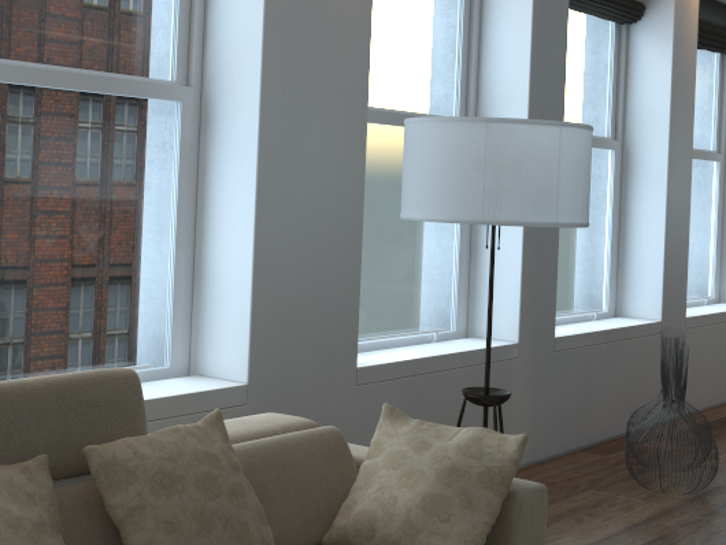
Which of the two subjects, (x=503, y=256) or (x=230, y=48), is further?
(x=503, y=256)

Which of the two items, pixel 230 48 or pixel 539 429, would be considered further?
pixel 539 429

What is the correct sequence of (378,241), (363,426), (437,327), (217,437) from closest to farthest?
(217,437) < (363,426) < (378,241) < (437,327)

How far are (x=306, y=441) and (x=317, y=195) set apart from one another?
4.88 feet

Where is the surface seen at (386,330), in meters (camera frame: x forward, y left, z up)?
(6.10, -0.12, -0.29)

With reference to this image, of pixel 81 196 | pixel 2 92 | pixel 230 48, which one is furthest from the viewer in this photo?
pixel 230 48

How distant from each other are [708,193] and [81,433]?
277 inches

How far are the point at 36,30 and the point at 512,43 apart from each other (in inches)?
115

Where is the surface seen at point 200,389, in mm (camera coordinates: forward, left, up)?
(4662, 614, -441)

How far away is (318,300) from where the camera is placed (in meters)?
5.13

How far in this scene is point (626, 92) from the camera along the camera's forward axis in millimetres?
8018

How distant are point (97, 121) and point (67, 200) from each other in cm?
33

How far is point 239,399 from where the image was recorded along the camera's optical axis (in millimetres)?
4795

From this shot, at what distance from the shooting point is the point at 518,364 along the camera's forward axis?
21.3 feet

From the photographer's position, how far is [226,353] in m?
4.89

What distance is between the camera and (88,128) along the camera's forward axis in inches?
178

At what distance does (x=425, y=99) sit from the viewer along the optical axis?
628 centimetres

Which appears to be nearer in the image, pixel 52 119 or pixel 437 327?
pixel 52 119

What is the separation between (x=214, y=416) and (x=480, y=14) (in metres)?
3.73

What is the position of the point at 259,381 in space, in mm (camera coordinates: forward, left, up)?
(4878, 410, -429)

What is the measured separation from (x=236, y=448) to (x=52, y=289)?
120cm

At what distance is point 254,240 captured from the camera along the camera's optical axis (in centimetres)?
479

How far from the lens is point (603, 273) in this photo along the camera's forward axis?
7955mm
